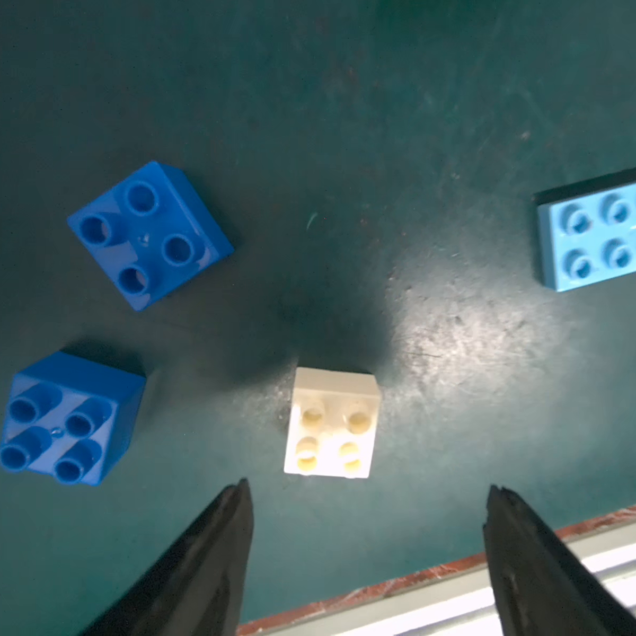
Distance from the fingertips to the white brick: 1.4 inches.
